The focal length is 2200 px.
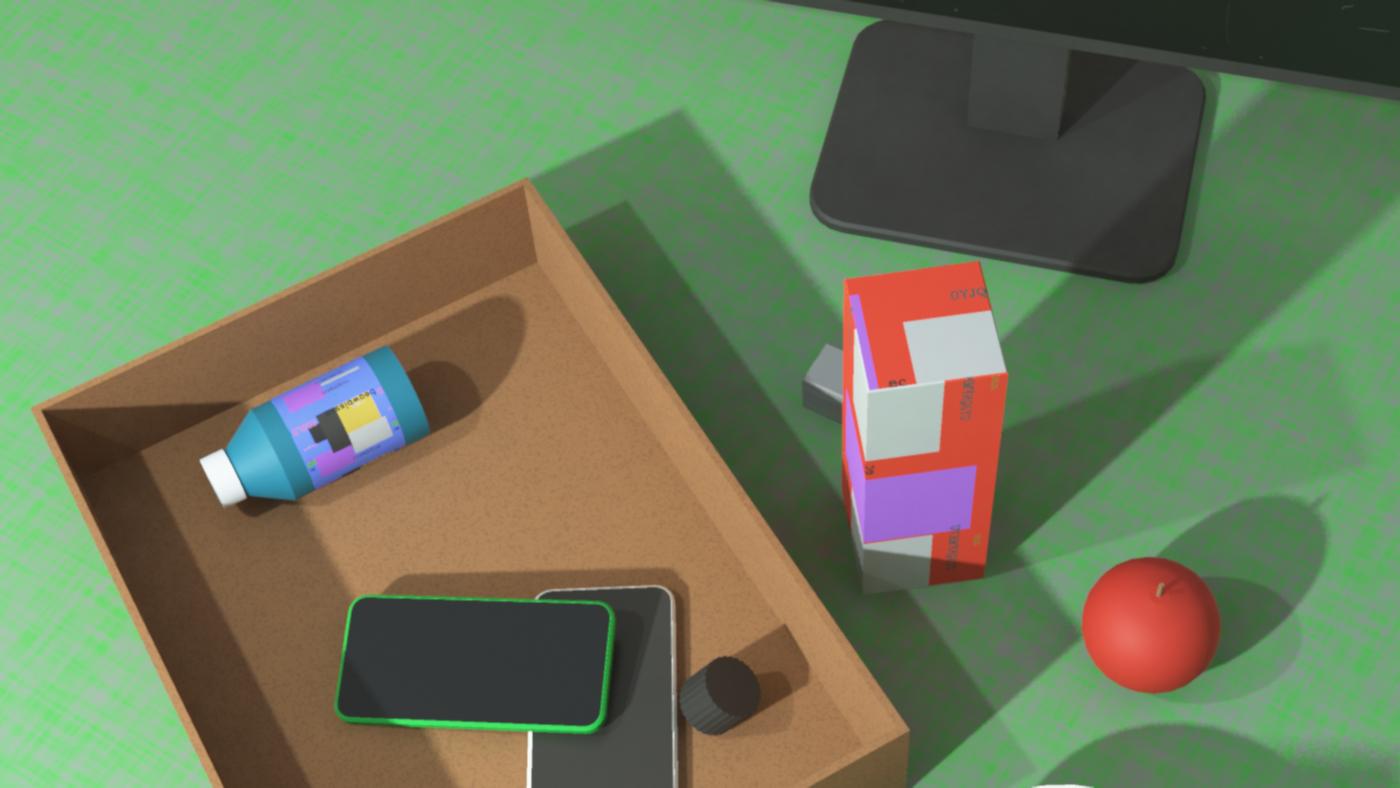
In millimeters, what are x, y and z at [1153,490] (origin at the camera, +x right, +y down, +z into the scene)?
(248, 53, 1201)

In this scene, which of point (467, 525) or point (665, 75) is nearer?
point (467, 525)

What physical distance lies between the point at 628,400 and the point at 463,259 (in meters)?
0.127

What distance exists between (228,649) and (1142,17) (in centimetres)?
60.4

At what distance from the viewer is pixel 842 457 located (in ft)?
3.871

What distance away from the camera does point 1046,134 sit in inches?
52.18

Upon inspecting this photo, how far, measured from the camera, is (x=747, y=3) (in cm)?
141.7

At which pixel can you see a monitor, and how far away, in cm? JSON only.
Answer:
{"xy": [1053, 133], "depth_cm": 132.3}

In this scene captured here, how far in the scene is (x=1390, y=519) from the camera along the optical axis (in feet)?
3.883

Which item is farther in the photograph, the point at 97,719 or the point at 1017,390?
the point at 1017,390

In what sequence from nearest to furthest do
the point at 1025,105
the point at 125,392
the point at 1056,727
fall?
the point at 1056,727
the point at 125,392
the point at 1025,105

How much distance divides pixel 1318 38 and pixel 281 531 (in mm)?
626

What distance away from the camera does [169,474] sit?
1234mm

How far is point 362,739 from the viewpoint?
1.138m

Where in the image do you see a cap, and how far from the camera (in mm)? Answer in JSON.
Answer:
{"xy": [720, 695], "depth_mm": 1103}

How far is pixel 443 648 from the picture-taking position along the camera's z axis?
114.3cm

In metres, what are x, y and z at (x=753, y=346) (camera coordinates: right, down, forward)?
(0.031, -0.027, 1.267)

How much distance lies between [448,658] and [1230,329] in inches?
18.97

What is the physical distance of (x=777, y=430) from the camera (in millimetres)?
1234
